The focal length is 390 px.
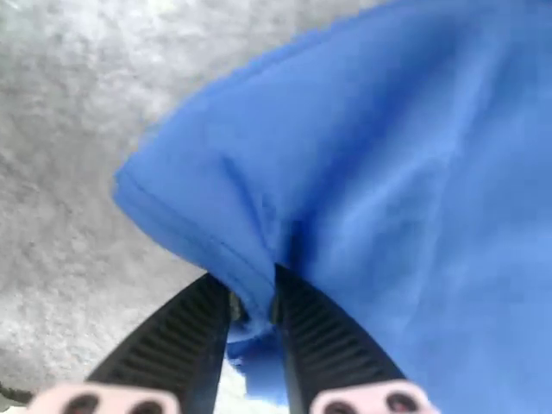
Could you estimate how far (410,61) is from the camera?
0.10 metres

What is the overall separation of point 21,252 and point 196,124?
91 millimetres

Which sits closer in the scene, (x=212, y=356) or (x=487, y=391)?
(x=212, y=356)

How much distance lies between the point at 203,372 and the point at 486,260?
9.6 cm

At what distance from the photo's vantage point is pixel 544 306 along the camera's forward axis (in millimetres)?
136

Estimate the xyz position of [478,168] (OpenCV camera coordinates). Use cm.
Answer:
(5.8, -1.0, 11.0)

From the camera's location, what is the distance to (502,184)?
11.2 centimetres

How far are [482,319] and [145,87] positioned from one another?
0.14 m

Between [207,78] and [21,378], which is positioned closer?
[207,78]

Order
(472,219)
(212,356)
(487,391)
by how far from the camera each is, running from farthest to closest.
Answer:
(487,391)
(472,219)
(212,356)

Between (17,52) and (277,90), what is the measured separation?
7.1 centimetres

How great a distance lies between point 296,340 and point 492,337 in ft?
0.31

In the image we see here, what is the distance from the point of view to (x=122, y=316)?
16.3cm

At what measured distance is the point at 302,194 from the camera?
0.12 metres

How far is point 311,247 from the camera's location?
5.03 inches

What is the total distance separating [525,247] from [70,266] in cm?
15.8

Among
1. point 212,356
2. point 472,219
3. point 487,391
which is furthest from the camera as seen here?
point 487,391

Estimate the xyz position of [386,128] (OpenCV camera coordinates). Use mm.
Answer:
(31, -20, 106)

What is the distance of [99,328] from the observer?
168 millimetres

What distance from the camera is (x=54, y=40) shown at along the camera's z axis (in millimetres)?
103

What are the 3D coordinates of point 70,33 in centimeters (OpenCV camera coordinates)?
(-5.2, -4.4, 10.1)

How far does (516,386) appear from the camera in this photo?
0.16 m

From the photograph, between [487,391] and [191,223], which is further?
[487,391]
